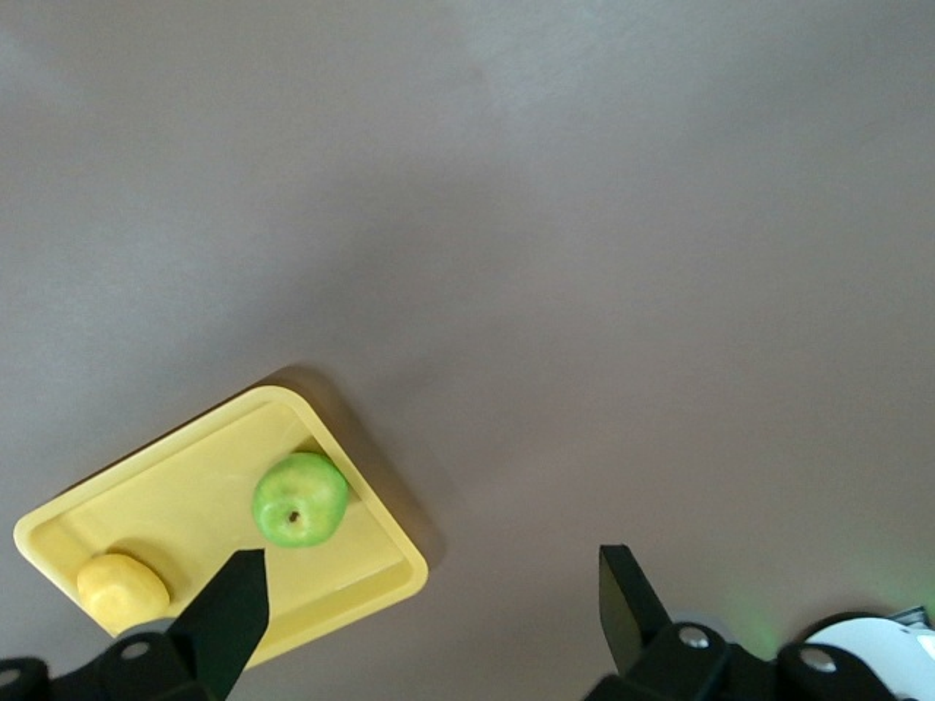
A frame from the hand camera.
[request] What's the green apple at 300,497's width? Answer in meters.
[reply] 0.078 m
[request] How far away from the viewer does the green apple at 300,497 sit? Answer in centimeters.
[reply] 47.8 cm
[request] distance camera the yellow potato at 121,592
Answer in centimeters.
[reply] 54.6 cm
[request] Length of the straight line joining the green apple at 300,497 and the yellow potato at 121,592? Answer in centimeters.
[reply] 23.5 cm
